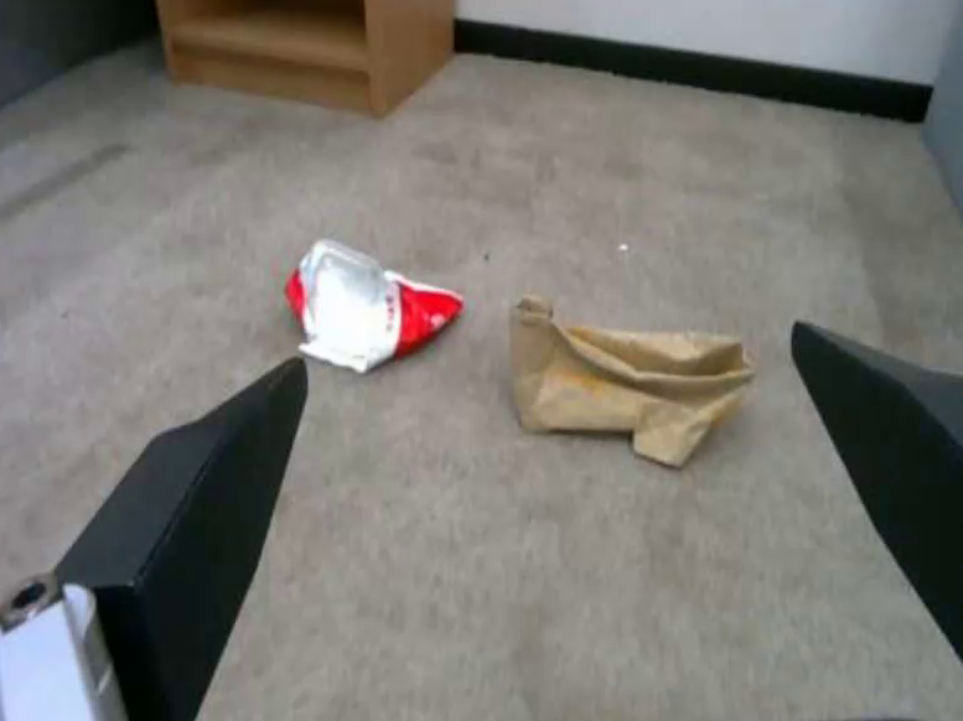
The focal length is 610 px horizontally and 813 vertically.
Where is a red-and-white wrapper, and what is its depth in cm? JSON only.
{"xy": [364, 306], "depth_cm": 53.6}
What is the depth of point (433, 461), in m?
0.457
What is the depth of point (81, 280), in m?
0.607
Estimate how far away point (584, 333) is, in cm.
48.9
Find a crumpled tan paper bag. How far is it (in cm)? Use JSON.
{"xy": [621, 379], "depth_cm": 47.2}
